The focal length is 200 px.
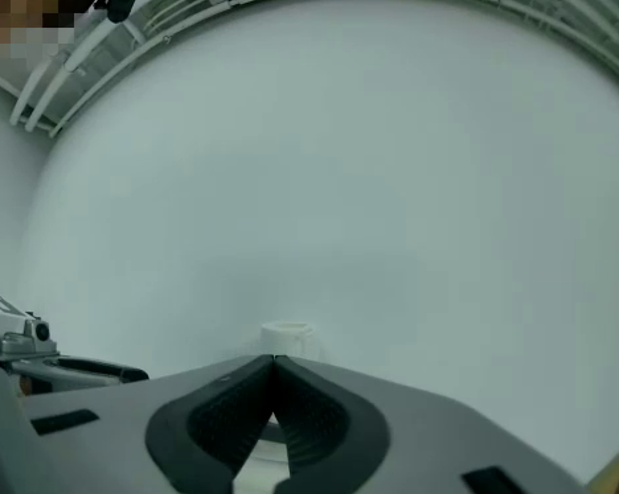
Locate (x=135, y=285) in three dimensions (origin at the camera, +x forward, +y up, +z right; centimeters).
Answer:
(31.2, -7.8, -35.2)

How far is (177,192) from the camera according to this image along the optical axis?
35.5 cm

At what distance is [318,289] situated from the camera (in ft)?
0.91

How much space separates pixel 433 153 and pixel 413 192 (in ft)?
0.31

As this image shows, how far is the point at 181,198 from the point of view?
348 millimetres

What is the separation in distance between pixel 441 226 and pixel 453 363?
0.20 metres

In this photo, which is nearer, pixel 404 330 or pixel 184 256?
pixel 404 330

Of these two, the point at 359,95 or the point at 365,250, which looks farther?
the point at 359,95

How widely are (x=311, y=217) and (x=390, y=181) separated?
14.0cm

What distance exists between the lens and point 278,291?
0.925ft

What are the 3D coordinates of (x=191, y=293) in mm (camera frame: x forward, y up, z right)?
(294, -79, -198)

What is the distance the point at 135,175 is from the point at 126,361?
0.47 metres

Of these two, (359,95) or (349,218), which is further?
(359,95)

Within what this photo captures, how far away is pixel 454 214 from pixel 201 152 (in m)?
0.49

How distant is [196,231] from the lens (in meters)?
0.32

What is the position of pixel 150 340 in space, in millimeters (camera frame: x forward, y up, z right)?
(279, -175, -293)

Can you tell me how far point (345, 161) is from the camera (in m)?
0.33

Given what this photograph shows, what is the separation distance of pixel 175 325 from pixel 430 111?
2.079ft

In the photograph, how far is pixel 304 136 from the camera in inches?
13.78

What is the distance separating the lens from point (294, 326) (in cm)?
26.7

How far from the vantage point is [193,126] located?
0.41 metres
